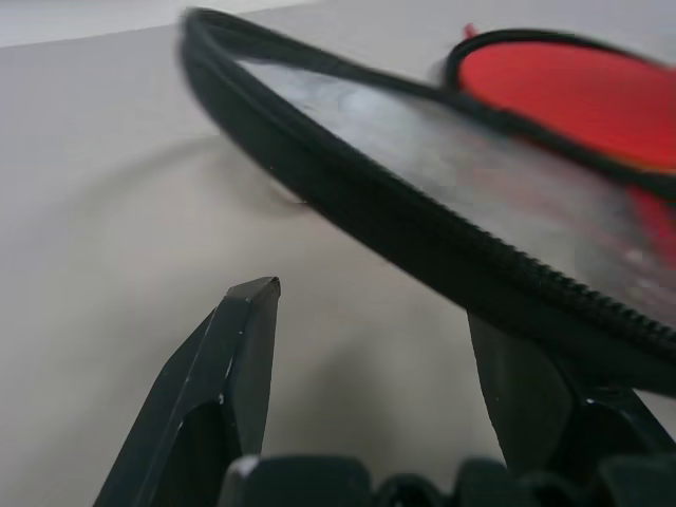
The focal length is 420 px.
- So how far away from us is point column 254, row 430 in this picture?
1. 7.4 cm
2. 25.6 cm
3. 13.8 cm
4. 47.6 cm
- 1
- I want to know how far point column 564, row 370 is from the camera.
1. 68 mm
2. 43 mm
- 1
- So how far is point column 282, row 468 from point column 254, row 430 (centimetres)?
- 2.0 cm
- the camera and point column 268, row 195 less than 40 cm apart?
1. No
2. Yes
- 2
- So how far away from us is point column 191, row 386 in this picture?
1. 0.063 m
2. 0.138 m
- 1
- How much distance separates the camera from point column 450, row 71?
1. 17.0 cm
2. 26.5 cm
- 2
